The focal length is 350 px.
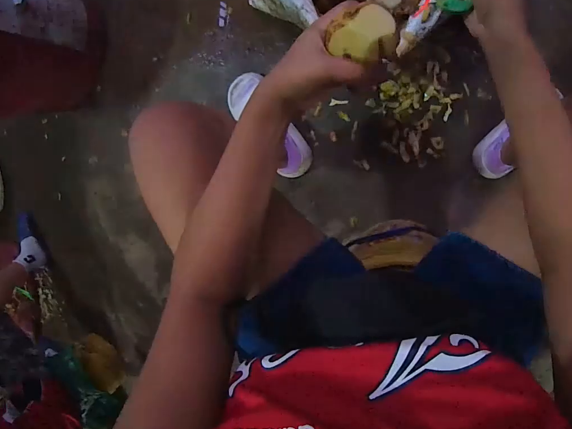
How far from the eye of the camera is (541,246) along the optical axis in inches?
9.86

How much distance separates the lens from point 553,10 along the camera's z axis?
0.541 metres

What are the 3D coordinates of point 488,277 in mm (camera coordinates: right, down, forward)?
(209, 68, 317)

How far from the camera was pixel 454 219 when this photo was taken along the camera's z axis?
714 millimetres

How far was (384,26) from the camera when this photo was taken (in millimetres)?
240

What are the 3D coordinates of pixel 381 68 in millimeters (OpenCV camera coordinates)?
(199, -317, 691)

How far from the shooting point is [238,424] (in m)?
0.201

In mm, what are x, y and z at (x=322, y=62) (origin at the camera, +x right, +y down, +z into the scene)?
(28, -125, 268)

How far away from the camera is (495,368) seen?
0.671 ft

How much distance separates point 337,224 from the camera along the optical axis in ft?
2.688

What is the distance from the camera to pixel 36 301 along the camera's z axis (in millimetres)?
1218

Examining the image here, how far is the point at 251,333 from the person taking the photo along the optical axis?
325 millimetres
